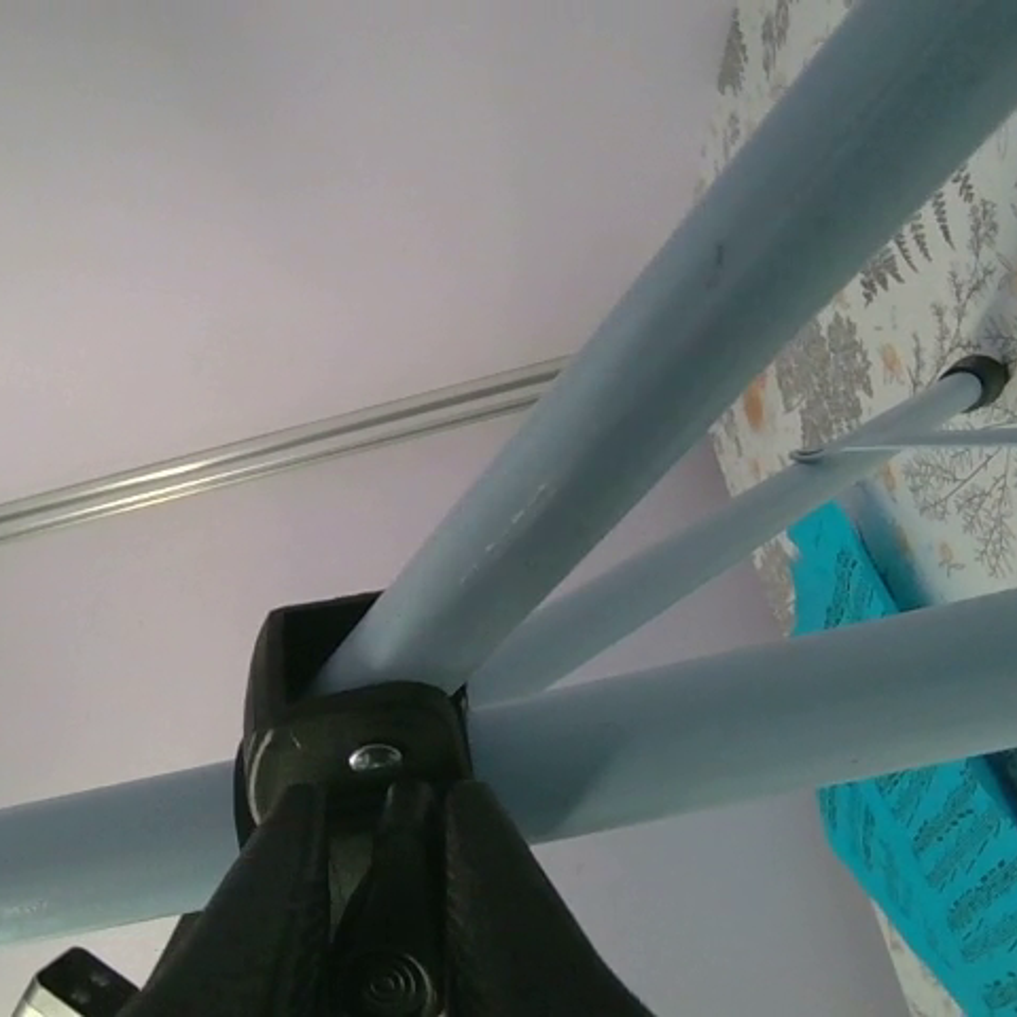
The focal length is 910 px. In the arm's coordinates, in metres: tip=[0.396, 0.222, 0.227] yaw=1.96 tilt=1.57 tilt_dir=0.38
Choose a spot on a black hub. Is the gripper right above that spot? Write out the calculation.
Black hub: pixel (357, 732)
Going straight down, the gripper lands at: (397, 840)
Offset right in the picture ≈ -0.011 m
Offset up in the picture ≈ -0.005 m (as if seen from straight overhead; perspective puts the point's pixel above the landing spot)
Picture right, in the arm's axes = (cos(yaw), sin(yaw)) = (cos(1.96), sin(1.96)) = (-0.379, 0.925)
Picture up, in the arm's axes = (-sin(yaw), cos(yaw)) = (-0.925, -0.379)
Move = offset right × picture right + offset up × picture up = -0.011 × (-0.379, 0.925) + (-0.005) × (-0.925, -0.379) = (0.009, -0.008) m
Goal = tip + move = (0.396, 0.222) + (0.009, -0.008) = (0.405, 0.214) m
Length of the move = √(0.009² + (-0.008)²) = 0.012 m
Lined up (within 0.02 m)? 0.012 < 0.02, so yes
